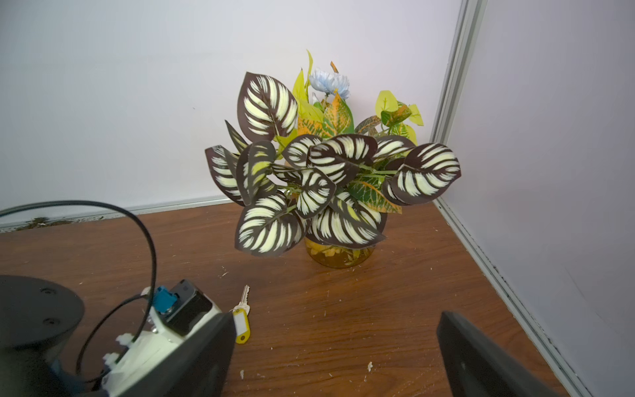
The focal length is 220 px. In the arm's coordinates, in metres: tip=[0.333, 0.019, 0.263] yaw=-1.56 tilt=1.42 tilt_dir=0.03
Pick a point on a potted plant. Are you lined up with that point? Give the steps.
Potted plant: pixel (318, 186)
Where the gripper would land if lowered vertically: below the image
Gap right in the image: about -0.015 m
Gap up in the image: about 0.110 m
Image right, in the arm's axes = (cos(yaw), sin(yaw)) = (cos(-1.56), sin(-1.56)) = (0.011, -1.000)
Image up, in the arm's axes = (-sin(yaw), cos(yaw)) = (1.000, 0.011)
Move = gap right * image right + gap up * image up = -0.015 * (0.011, -1.000) + 0.110 * (1.000, 0.011) = (0.110, 0.016) m
Target = tip + move = (0.333, 0.019) + (0.110, 0.016) = (0.443, 0.035) m
Distance to move = sqrt(0.110^2 + 0.016^2) = 0.111 m
Lined up (within 0.02 m)? 0.111 >= 0.02, so no
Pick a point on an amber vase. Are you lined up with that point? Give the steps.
Amber vase: pixel (336, 257)
Where the gripper would land if lowered vertically: below the image
Gap right in the image: about -0.011 m
Gap up in the image: about 0.218 m
Image right, in the arm's axes = (cos(yaw), sin(yaw)) = (cos(-1.56), sin(-1.56)) = (0.011, -1.000)
Image up, in the arm's axes = (-sin(yaw), cos(yaw)) = (1.000, 0.011)
Move = gap right * image right + gap up * image up = -0.011 * (0.011, -1.000) + 0.218 * (1.000, 0.011) = (0.218, 0.013) m
Target = tip + move = (0.333, 0.019) + (0.218, 0.013) = (0.551, 0.032) m
Distance to move = sqrt(0.218^2 + 0.013^2) = 0.218 m
Lined up (within 0.02 m)? 0.218 >= 0.02, so no
